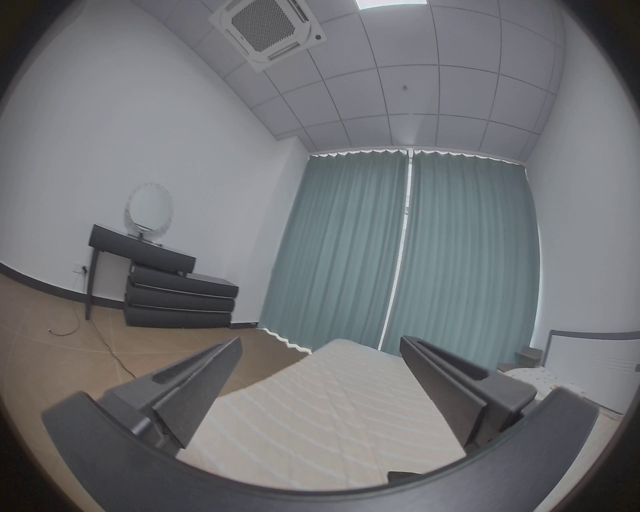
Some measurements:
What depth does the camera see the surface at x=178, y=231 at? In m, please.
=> Roughly 1.563 m.
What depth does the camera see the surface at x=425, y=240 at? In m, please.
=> Roughly 1.704 m.
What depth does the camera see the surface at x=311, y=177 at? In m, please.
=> Roughly 2.616 m.
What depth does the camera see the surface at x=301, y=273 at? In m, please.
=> Roughly 2.233 m.
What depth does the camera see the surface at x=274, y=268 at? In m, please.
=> Roughly 2.431 m.
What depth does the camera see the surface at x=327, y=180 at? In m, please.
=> Roughly 2.474 m.
